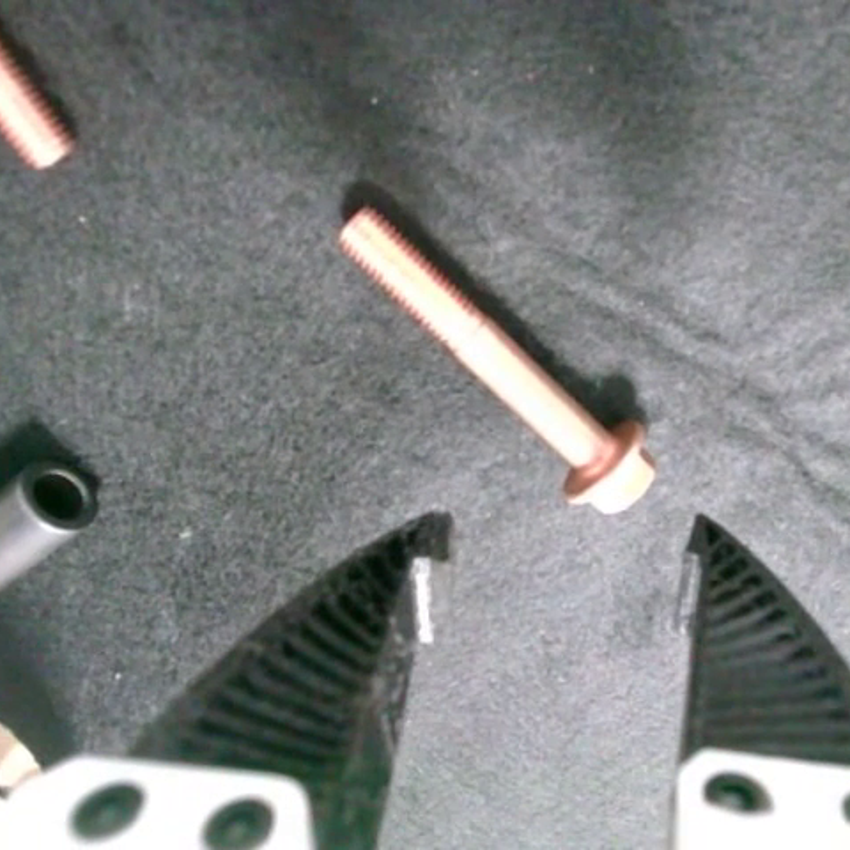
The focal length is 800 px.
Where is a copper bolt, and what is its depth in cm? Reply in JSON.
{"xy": [500, 363], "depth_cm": 15.8}
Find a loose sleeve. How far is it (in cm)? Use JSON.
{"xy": [13, 526], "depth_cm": 18.2}
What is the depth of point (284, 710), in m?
0.089
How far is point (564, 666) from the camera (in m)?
0.206
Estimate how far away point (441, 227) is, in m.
0.152
